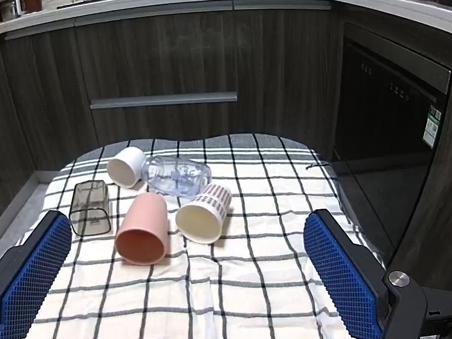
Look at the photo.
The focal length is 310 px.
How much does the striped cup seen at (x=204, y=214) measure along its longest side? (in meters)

0.100 m.

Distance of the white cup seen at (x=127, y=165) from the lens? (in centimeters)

58.5 cm.

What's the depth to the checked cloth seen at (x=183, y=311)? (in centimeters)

35.0 cm.

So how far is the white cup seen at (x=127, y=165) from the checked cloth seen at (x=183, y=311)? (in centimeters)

30.6 cm.

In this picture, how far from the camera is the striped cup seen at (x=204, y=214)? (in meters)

0.448 m.

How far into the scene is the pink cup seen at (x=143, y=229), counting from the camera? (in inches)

15.9 in.

